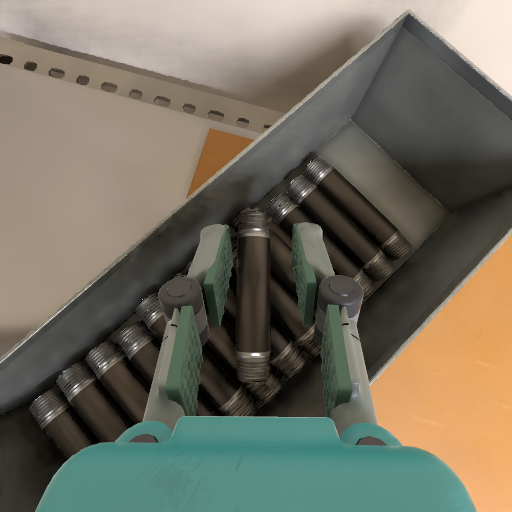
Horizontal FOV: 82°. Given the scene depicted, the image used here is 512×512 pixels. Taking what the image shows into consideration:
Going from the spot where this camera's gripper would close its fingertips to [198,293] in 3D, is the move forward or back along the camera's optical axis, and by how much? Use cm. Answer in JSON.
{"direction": "back", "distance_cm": 3.4}

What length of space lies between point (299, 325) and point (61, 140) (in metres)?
0.256

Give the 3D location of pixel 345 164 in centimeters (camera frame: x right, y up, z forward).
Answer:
(7.7, 7.9, 25.3)

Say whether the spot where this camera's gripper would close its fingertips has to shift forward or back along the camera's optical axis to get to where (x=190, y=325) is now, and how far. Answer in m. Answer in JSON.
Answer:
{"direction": "back", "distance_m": 0.043}

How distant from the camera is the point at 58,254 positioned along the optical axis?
240 millimetres

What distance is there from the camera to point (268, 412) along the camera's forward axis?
20.0cm

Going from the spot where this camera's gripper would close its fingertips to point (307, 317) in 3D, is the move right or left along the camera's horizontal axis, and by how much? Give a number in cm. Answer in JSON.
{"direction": "right", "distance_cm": 1.8}

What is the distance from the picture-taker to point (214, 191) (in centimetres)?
15.9

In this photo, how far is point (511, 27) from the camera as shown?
18.8 cm

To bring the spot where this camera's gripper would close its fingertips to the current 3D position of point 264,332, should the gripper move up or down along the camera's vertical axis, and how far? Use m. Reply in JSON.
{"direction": "down", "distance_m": 0.042}

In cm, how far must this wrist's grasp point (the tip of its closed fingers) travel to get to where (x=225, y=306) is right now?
6.8

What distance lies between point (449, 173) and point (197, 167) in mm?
199

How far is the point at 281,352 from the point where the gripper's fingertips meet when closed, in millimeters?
79

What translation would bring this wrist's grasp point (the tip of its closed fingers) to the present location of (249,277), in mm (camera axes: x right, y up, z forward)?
(-6, -10, 38)

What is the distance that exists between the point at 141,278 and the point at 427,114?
0.219 metres

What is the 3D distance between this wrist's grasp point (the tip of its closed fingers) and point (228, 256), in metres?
0.017

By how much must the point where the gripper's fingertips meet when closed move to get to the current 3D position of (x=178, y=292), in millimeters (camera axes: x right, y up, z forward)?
(-29, -10, -35)

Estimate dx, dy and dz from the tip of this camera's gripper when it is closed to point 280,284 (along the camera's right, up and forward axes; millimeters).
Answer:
(14, -17, 63)

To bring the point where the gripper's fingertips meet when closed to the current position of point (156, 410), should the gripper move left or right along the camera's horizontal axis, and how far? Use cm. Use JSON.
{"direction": "left", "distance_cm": 2.8}

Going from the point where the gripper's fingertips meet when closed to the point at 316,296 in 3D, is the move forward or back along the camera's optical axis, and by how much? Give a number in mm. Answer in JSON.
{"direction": "back", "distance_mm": 19}
